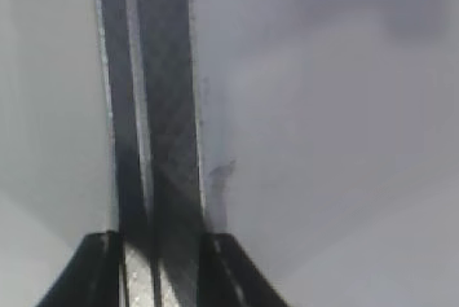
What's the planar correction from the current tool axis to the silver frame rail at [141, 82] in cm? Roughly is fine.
The offset is 0 centimeters to the left and 3 centimeters up.
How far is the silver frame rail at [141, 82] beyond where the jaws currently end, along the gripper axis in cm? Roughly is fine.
Close to 2 centimeters.
